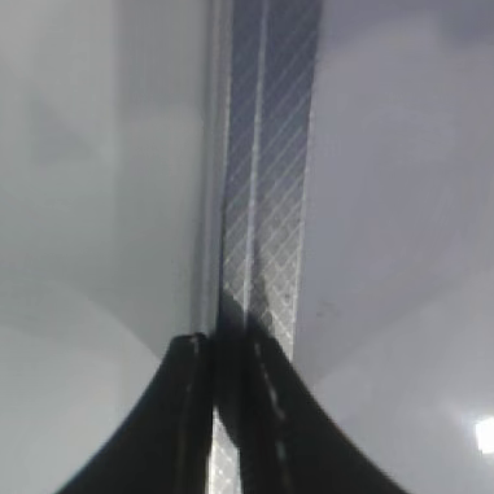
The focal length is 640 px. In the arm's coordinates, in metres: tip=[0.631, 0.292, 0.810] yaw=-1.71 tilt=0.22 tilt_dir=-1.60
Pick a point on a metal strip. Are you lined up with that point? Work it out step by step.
Metal strip: pixel (274, 1)
Spot straight below the gripper: (206, 349)
Offset right in the picture ≈ 0.012 m
Offset up in the picture ≈ 0.071 m
Picture right, in the arm's axes = (cos(yaw), sin(yaw)) = (cos(-1.71), sin(-1.71)) = (-0.139, -0.990)
Picture up, in the arm's axes = (-sin(yaw), cos(yaw)) = (0.990, -0.139)
Move = offset right × picture right + offset up × picture up = 0.012 × (-0.139, -0.990) + 0.071 × (0.990, -0.139) = (0.069, -0.022) m
New position = tip + move = (0.631, 0.292) + (0.069, -0.022) = (0.700, 0.270) m
Distance to move = √(0.069² + (-0.022)²) = 0.072 m
Lined up (within 0.02 m)? 0.072 ≥ 0.02, so no
